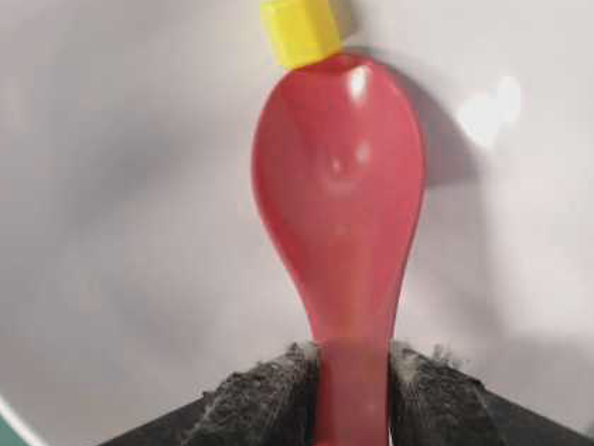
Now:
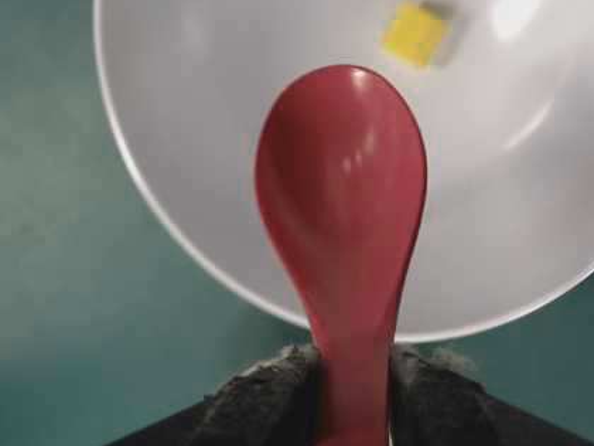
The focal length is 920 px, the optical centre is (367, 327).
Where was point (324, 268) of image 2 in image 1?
moved
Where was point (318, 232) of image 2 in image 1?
moved
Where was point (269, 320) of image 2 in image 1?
out of view
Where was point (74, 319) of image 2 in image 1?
out of view
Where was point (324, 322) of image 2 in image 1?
moved
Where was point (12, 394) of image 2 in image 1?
out of view
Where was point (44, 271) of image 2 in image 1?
out of view
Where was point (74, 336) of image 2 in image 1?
out of view
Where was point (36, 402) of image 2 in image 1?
out of view
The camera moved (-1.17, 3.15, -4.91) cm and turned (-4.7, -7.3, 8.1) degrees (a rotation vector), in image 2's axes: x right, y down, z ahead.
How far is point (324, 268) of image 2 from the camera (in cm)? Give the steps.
In image 1: it moved, so can't triangulate
Estimated depth ≈ 17.0 cm
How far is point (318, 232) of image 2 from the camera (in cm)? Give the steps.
In image 1: it moved, so can't triangulate
Estimated depth ≈ 17.3 cm
